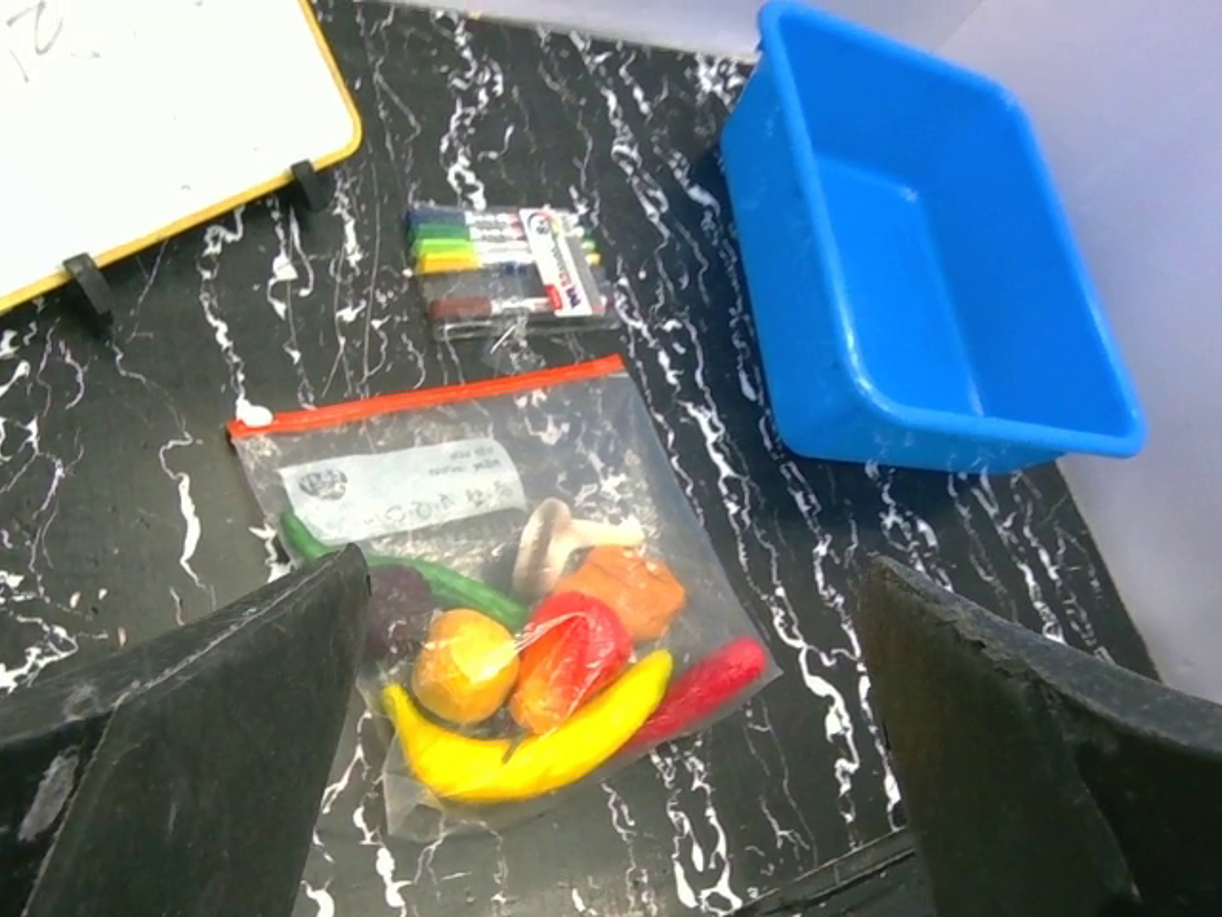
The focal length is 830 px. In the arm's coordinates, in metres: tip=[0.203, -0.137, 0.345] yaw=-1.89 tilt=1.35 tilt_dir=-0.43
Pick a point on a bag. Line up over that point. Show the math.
Bag: pixel (566, 644)
Spot straight below the gripper: (325, 754)
Offset right in the picture ~ 0.104 m
Offset up in the picture ~ 0.055 m
Picture right, in the arm's axes = (cos(yaw), sin(yaw)) = (cos(-1.89), sin(-1.89)) = (-0.314, -0.949)
Picture up, in the arm's axes = (-sin(yaw), cos(yaw)) = (0.949, -0.314)
Move = offset right * picture right + offset up * picture up = 0.104 * (-0.314, -0.949) + 0.055 * (0.949, -0.314) = (0.020, -0.116) m
Goal = tip + move = (0.203, -0.137) + (0.020, -0.116) = (0.223, -0.253) m
Distance to move = sqrt(0.020**2 + (-0.116)**2) = 0.118 m
Lined up to begin with (within 0.02 m)? 0.118 >= 0.02, so no
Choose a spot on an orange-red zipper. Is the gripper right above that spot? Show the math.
Orange-red zipper: pixel (294, 421)
Spot straight below the gripper: (325, 754)
Offset right in the picture ~ -0.046 m
Offset up in the picture ~ 0.184 m
Picture right, in the arm's axes = (cos(yaw), sin(yaw)) = (cos(-1.89), sin(-1.89)) = (-0.314, -0.949)
Picture up, in the arm's axes = (-sin(yaw), cos(yaw)) = (0.949, -0.314)
Move = offset right * picture right + offset up * picture up = -0.046 * (-0.314, -0.949) + 0.184 * (0.949, -0.314) = (0.189, -0.014) m
Goal = tip + move = (0.203, -0.137) + (0.189, -0.014) = (0.392, -0.151) m
Distance to move = sqrt(0.189**2 + (-0.014)**2) = 0.190 m
Lined up (within 0.02 m)? 0.190 >= 0.02, so no
